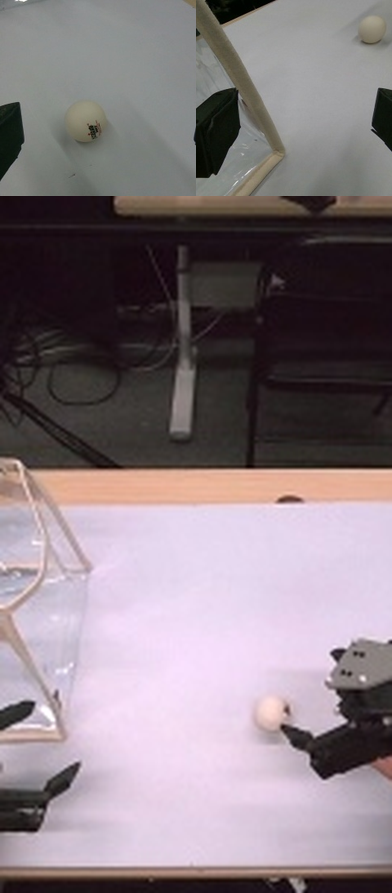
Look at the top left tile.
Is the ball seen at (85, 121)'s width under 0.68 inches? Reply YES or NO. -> NO
